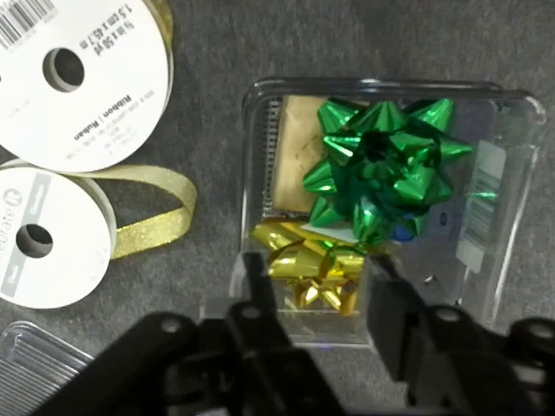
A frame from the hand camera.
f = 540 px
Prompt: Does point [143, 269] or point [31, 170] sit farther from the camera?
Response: My answer is point [143, 269].

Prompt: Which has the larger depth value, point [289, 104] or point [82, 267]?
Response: It's point [82, 267].

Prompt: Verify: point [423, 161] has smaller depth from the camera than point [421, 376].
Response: no

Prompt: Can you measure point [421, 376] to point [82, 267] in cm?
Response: About 20.9cm.

